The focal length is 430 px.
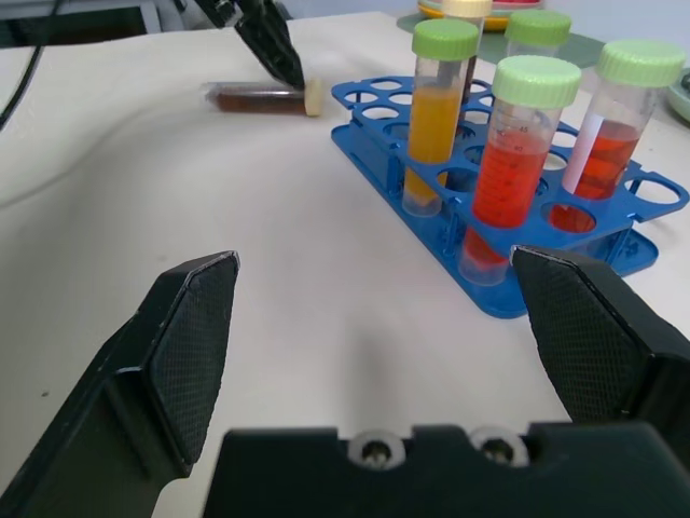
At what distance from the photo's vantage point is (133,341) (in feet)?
0.207

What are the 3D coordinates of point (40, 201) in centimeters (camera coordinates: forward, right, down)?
(30.1, -21.5, -4.1)

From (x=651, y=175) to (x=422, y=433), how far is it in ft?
0.876

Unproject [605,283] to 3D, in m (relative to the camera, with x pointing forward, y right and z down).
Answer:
(0.073, 0.046, 0.004)

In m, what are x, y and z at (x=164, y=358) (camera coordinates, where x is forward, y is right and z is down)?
(0.063, -0.026, 0.015)

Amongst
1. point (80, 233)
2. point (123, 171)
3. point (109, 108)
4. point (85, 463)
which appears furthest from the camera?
point (109, 108)

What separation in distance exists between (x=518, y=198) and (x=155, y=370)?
7.10 inches

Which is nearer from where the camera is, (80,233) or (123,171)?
(80,233)

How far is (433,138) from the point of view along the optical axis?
248mm

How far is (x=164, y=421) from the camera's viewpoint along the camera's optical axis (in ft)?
0.210

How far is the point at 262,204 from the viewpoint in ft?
0.974

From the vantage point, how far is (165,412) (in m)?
0.064

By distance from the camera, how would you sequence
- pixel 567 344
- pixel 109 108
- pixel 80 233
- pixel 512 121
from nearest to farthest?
pixel 567 344 → pixel 512 121 → pixel 80 233 → pixel 109 108

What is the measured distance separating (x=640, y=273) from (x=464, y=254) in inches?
4.34

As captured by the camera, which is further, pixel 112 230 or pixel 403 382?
pixel 112 230

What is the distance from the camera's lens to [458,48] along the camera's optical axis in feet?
0.689

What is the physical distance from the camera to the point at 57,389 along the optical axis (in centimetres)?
18.9

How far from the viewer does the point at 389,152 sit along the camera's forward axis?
0.273 meters

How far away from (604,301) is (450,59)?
18.0 centimetres

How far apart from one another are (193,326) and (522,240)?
0.172m

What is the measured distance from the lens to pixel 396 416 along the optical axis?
17.9 centimetres

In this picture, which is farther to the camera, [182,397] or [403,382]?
[403,382]

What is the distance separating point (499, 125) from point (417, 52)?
6.8 centimetres
